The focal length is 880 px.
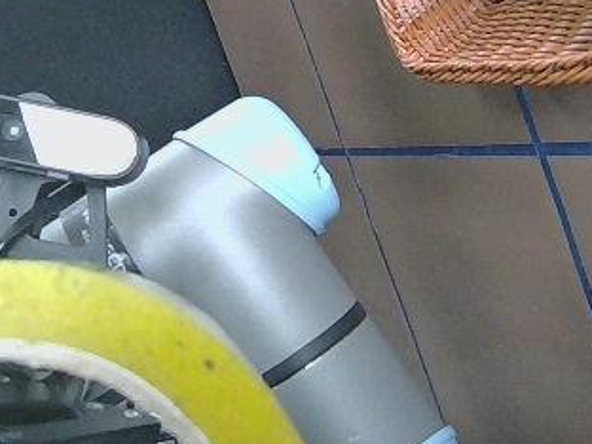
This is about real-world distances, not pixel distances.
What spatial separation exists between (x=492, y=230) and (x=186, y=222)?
1.389ft

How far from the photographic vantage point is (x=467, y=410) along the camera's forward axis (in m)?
0.986

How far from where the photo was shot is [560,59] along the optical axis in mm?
452

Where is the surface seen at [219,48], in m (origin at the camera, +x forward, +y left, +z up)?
(1.399, 0.124, 0.281)

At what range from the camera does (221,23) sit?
4.351ft

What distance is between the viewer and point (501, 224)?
0.732m

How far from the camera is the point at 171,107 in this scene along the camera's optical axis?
1390 millimetres

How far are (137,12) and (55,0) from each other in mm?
129

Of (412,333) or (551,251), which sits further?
(412,333)

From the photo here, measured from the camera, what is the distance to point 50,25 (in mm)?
1326

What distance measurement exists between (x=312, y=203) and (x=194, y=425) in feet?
0.677

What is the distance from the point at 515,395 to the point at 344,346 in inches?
19.80

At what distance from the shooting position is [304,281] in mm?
396

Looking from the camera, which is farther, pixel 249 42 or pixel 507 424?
pixel 249 42

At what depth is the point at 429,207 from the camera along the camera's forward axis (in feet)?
2.802

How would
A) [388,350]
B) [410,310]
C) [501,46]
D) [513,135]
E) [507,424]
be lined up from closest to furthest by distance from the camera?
[388,350] → [501,46] → [513,135] → [507,424] → [410,310]

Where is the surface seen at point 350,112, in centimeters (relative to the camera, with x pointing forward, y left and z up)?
(95.5, -5.9, 11.9)

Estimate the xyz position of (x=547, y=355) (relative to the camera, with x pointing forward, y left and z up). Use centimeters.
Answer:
(75.4, -20.3, -10.7)

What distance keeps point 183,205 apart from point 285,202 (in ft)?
0.158

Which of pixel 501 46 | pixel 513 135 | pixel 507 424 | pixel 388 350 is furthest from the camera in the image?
pixel 507 424

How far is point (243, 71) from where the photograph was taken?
4.317ft

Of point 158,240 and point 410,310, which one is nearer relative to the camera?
point 158,240
